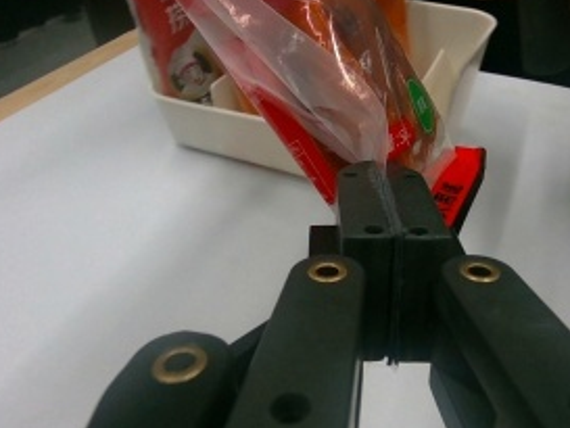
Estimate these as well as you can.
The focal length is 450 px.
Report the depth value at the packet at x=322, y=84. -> 4.8 inches
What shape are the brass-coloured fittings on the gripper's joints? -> Round, like rings
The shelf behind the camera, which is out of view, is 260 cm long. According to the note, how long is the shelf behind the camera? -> 260 cm
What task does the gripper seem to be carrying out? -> It seems to be picking up a plastic food packet from, or placing it into, a cream container.
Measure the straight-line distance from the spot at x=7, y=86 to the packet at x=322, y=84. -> 84.5 inches
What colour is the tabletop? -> White
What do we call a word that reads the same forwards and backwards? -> A word that reads the same in both directions is called a palindrome.
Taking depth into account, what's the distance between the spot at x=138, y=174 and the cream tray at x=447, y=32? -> 10.2 inches
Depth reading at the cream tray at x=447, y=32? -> 13.2 inches
